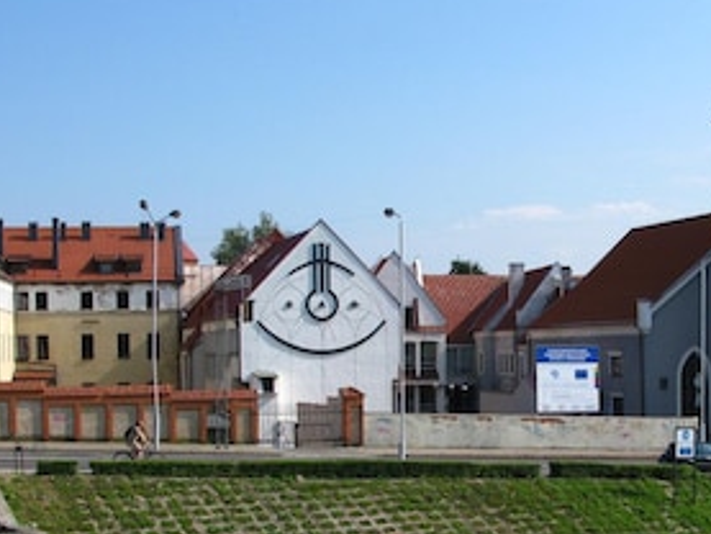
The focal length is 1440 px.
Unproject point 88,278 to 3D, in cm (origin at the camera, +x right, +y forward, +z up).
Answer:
(-1317, 7313, -65)

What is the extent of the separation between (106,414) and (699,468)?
1988 cm

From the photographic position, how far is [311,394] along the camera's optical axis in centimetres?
6339

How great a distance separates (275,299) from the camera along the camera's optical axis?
62932 mm

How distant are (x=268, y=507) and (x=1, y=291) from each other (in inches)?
1529

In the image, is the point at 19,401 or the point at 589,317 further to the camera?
the point at 589,317

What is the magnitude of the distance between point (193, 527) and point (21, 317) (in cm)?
4328

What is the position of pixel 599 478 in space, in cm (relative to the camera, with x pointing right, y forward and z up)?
(652, 3793, -566)

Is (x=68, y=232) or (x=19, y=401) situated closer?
(x=19, y=401)

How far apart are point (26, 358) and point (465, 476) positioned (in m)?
40.8

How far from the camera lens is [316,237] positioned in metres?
63.3

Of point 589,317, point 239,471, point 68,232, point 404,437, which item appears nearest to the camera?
point 239,471

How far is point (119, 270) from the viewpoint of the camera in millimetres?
73671

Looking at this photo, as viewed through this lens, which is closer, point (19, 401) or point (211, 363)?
point (19, 401)

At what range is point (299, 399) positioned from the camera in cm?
6317

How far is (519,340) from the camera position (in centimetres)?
7277

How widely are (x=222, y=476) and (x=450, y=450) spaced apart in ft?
53.0

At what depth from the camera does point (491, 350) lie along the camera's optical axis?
77385mm

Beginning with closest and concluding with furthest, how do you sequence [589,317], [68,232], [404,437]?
[404,437], [589,317], [68,232]

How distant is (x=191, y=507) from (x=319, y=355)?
102 feet

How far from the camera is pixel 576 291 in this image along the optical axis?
69.0 metres

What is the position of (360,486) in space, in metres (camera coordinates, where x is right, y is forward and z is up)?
(0.11, 35.03, -5.36)

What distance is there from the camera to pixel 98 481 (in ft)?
109
